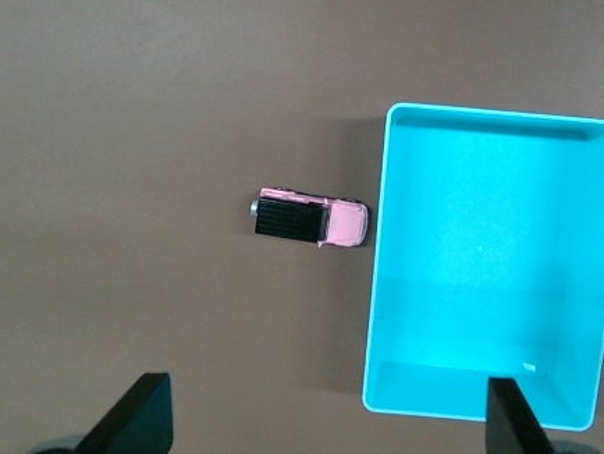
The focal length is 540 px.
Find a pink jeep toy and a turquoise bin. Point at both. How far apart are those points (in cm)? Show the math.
Pink jeep toy: pixel (287, 213), depth ~ 59.6 cm
Turquoise bin: pixel (503, 204), depth ~ 62.7 cm
Gap in the image plane ~ 24.6 cm
Depth gap = 62.7 - 59.6 = 3.1 cm
Distance = sqrt(gap in the image plane**2 + depth gap**2) = sqrt(24.6**2 + 3.1**2) = 24.8 cm
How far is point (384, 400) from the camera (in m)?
0.577
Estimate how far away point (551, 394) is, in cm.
60.3
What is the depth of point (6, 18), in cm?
62.4
